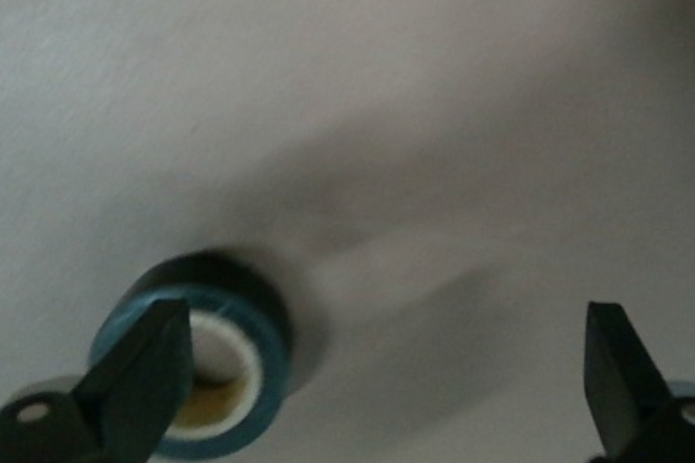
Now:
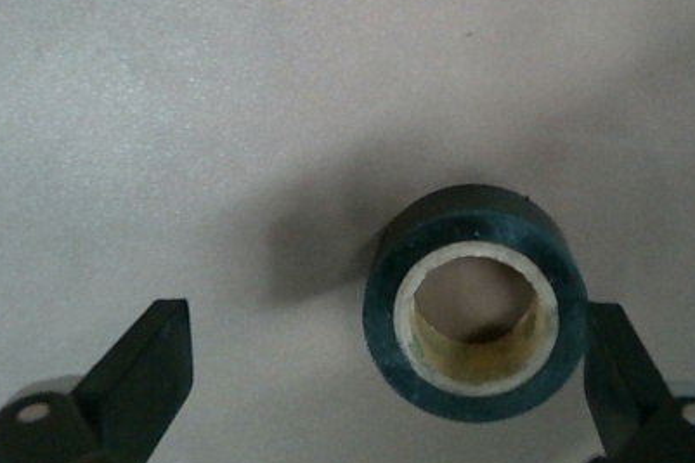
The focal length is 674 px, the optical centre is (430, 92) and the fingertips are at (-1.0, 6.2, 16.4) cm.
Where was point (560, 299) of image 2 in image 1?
[266, 373]
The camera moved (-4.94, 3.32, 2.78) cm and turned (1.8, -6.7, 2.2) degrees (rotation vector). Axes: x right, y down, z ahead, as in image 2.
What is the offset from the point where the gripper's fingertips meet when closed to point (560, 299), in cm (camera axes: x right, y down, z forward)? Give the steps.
Match in image 1: (266, 373)
Lens distortion: small
With the camera's turn undone = (266, 373) rotated by (-1.8, 6.7, -2.2) degrees = (357, 397)
Parallax in x = 357 - 560 = -203 px
Pixels from centre = 357 - 430 = -73 px
Depth = (focal length * move right - pixels from centre * move ahead) / parallax = (674 * (-4.94) - (-73) * 2.78) / (-203) = (-3329.56 - (-202.94)) / (-203) = -3126.62 / (-203) = 15.4 cm
Right of the camera = (x - centre x) * depth / focal length = (560 - 430) * 15.4 / 674 = 3.0 cm
Down from the camera = (y - centre y) * depth / focal length = (299 - 92) * 15.4 / 674 = 4.7 cm
From the fingertips = (right, down, depth) - fingertips = (3.0, 4.7, 15.4) - (-1.0, 6.2, 16.4) = (4.0, -1.5, -1.0) cm
Would closing now pinch that exact spot? maybe
